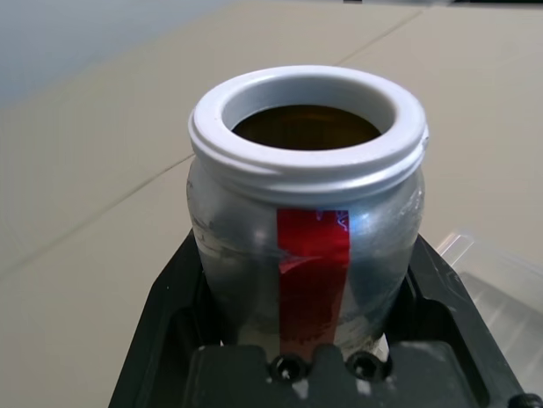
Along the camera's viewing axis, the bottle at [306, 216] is 6.3 cm out.
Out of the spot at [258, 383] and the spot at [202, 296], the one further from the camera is the spot at [202, 296].
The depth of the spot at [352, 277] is 6.7 cm.
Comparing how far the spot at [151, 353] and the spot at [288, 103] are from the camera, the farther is the spot at [288, 103].
